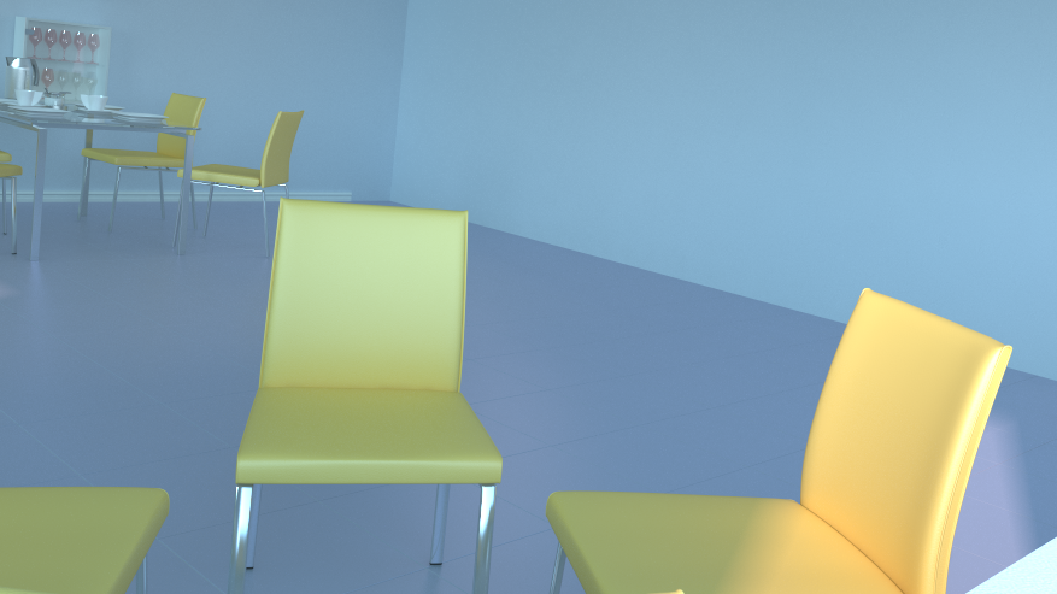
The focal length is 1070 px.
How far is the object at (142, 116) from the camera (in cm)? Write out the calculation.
Edge pixels: (113, 114), (165, 120)
True span ~ 24.7 cm
Span in the image = sqrt((165 - 113)**2 + (120 - 114)**2) = 52 px
Distance from the camera = focal length * true span / span in the image = 1070 * 24.7 / 52 = 508.2 cm
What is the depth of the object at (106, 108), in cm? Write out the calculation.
Edge pixels: (73, 107), (123, 109)
True span ~ 25.3 cm
Span in the image = sqrt((123 - 73)**2 + (109 - 107)**2) = 50 px
Distance from the camera = focal length * true span / span in the image = 1070 * 25.3 / 50 = 541.4 cm
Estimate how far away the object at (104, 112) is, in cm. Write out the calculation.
Edge pixels: (76, 110), (121, 110)
True span ~ 21.5 cm
Span in the image = 121 - 76 = 45 px
Distance from the camera = focal length * true span / span in the image = 1070 * 21.5 / 45 = 511.2 cm
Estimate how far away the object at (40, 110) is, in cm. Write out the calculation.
Edge pixels: (6, 109), (65, 111)
True span ~ 26.2 cm
Span in the image = sqrt((65 - 6)**2 + (111 - 109)**2) = 59 px
Distance from the camera = focal length * true span / span in the image = 1070 * 26.2 / 59 = 475.2 cm
